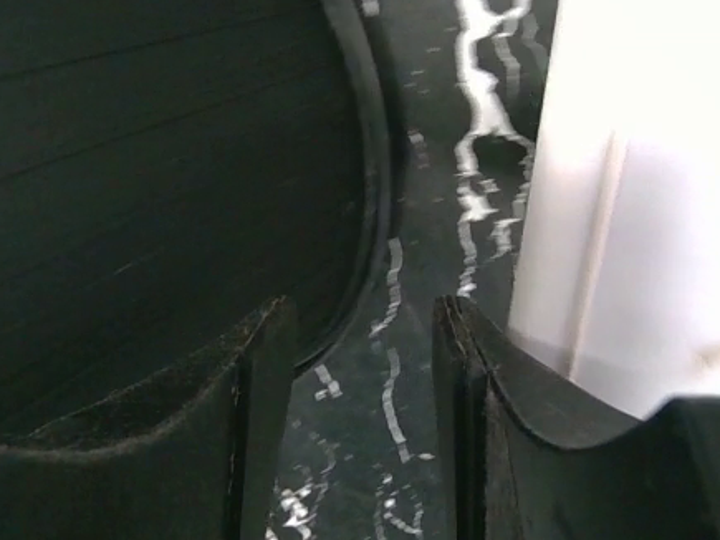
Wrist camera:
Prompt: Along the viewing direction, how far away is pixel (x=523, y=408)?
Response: roughly 3.2in

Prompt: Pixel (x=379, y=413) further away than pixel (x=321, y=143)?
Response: yes

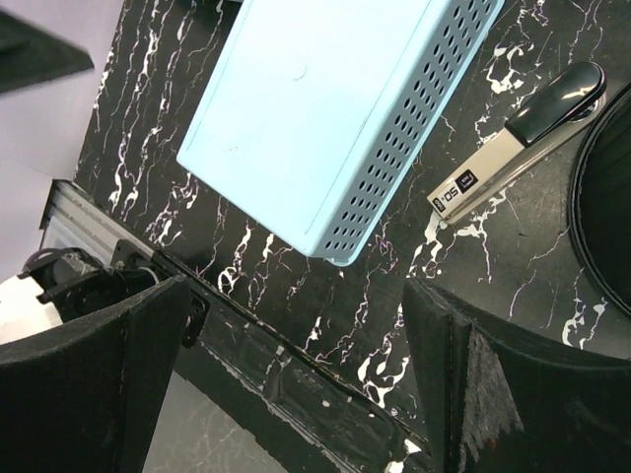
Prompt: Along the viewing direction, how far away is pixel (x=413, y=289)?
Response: roughly 5.3in

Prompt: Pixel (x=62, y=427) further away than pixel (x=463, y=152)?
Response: no

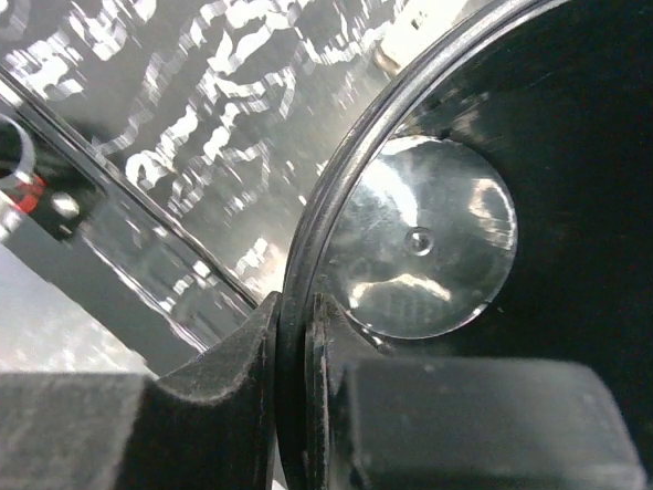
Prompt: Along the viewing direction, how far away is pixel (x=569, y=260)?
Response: roughly 8.8in

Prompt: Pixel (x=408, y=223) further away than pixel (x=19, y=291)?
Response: no

